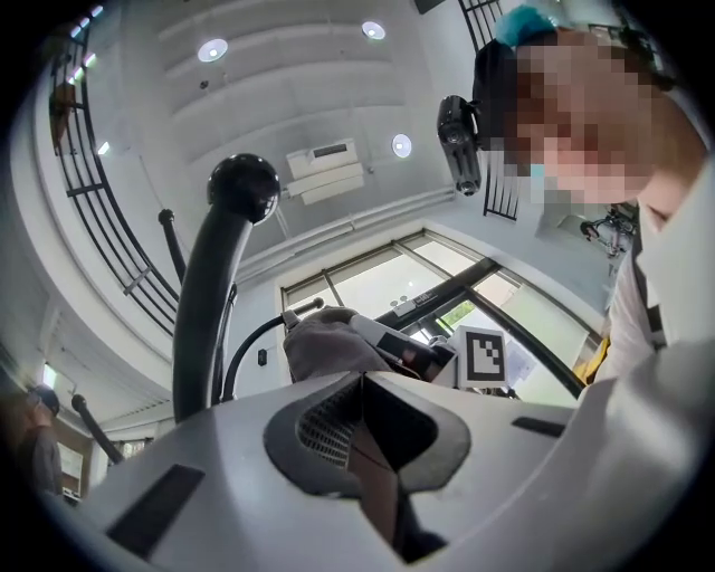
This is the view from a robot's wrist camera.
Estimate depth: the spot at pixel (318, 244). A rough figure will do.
3.2 m
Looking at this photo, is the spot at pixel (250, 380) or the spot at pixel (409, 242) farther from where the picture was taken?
the spot at pixel (409, 242)
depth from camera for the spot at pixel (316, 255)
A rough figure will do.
3.1 m
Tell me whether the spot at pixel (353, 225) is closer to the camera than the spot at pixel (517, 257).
nope
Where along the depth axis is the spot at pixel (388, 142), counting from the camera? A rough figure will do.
3.3 m
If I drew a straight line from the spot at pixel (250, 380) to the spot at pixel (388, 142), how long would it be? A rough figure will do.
5.2 m
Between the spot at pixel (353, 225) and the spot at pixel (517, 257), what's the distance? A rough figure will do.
2.9 m
